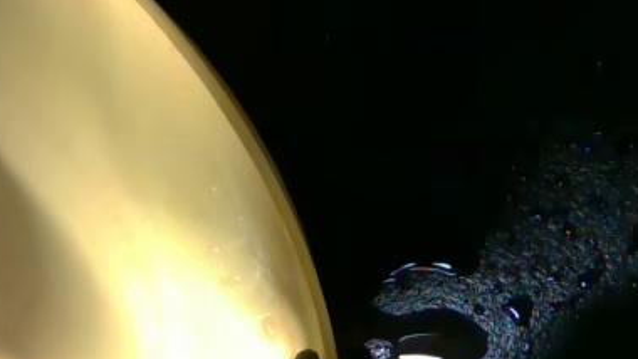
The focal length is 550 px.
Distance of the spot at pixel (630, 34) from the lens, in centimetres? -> Around 8.2 cm.
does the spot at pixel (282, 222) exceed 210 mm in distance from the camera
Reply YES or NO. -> NO.
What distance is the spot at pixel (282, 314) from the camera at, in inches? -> Around 4.0 in.
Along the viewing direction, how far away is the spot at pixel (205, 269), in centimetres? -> Around 10.2 cm.
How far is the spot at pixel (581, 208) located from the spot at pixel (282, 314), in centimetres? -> Around 5.6 cm.
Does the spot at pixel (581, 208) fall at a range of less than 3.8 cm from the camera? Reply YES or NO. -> NO.
